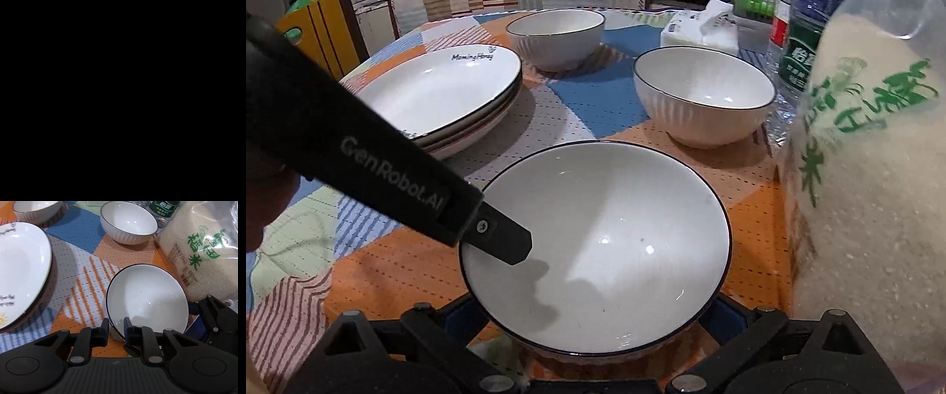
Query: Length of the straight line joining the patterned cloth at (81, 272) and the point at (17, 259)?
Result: 121 millimetres.
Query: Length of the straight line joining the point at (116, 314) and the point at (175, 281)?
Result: 100 millimetres.
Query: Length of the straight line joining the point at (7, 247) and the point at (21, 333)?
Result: 157 millimetres.
